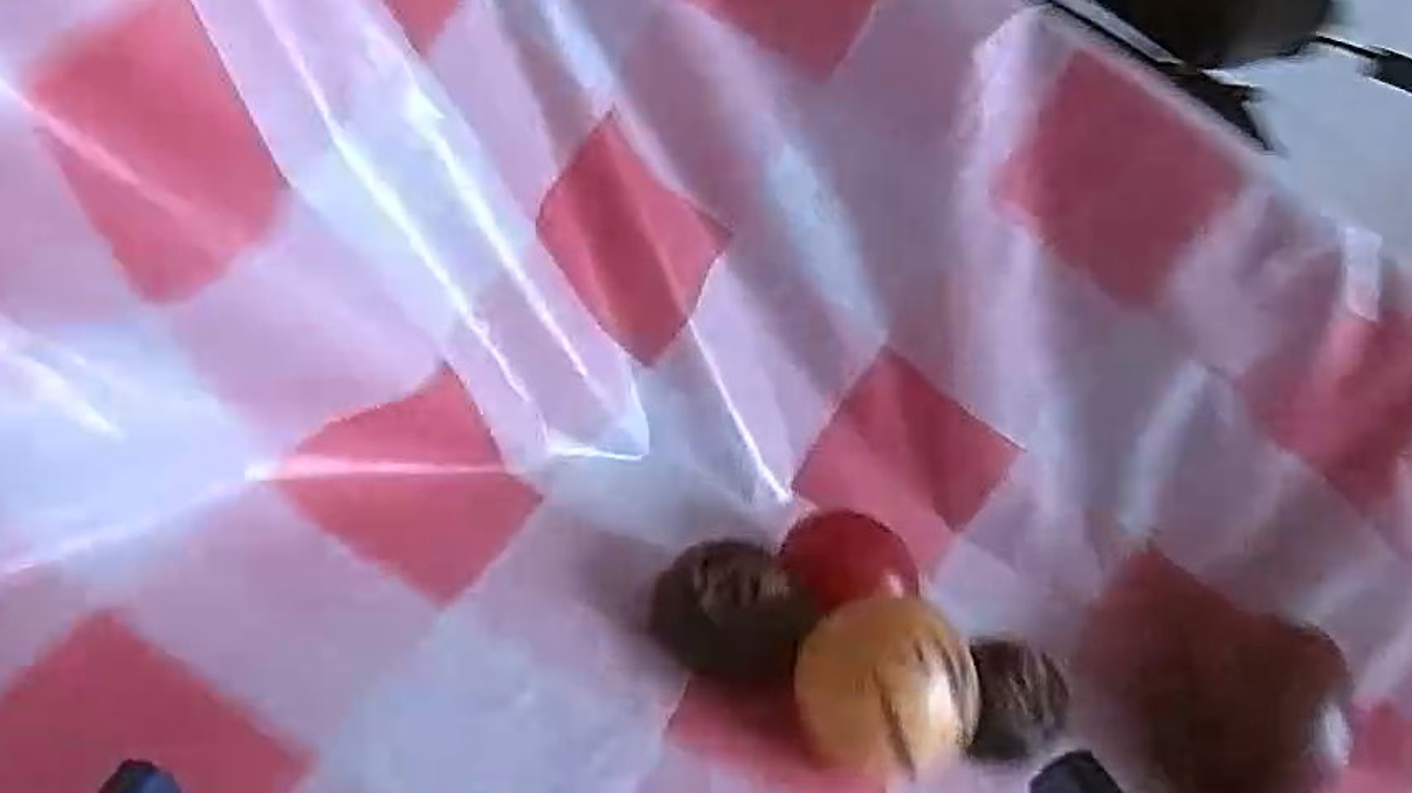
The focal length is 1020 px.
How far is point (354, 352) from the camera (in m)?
0.231
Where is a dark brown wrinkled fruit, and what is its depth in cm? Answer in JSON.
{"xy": [729, 608], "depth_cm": 24.1}
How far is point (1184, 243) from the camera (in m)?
0.253
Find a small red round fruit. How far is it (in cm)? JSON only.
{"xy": [840, 555], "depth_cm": 25.8}
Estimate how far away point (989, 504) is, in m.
0.309
